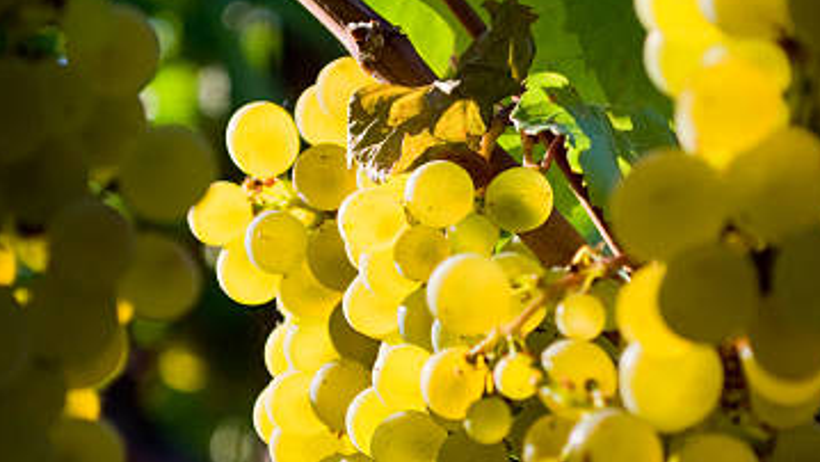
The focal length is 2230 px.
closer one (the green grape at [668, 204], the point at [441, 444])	The green grape at [668, 204].
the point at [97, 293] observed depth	0.267 m.
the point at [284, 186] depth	0.352 m.
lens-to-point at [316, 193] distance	0.343 m.
